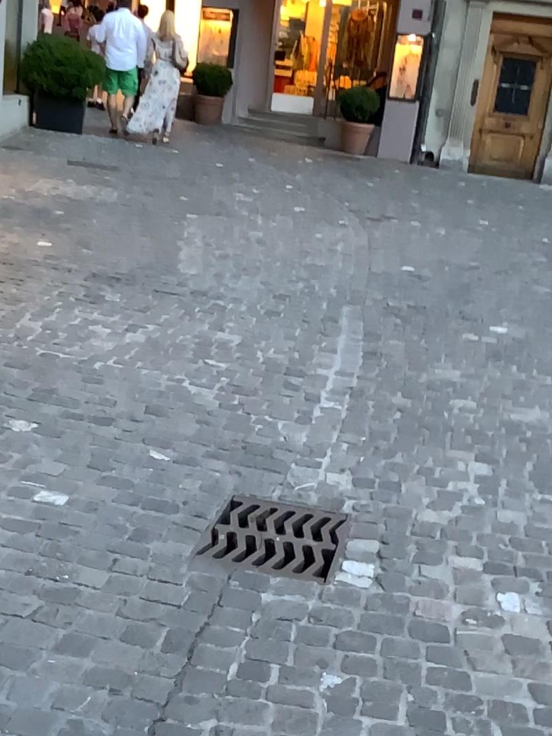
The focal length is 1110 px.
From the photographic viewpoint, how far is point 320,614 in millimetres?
2701

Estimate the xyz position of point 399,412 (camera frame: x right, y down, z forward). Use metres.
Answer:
(0.49, 0.18, 4.39)

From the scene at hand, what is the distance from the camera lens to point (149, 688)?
2.30m

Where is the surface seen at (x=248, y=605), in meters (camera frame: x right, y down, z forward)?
(-0.07, 0.58, 2.71)

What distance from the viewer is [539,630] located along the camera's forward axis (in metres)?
2.72

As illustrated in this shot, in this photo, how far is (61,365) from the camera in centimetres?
440

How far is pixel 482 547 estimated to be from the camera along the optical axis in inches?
126

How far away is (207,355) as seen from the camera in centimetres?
481

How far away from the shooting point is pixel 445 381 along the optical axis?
4.83m

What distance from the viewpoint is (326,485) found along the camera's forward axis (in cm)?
357

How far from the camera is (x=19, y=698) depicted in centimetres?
218

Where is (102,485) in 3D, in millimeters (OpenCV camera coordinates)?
(-520, 352, 3313)
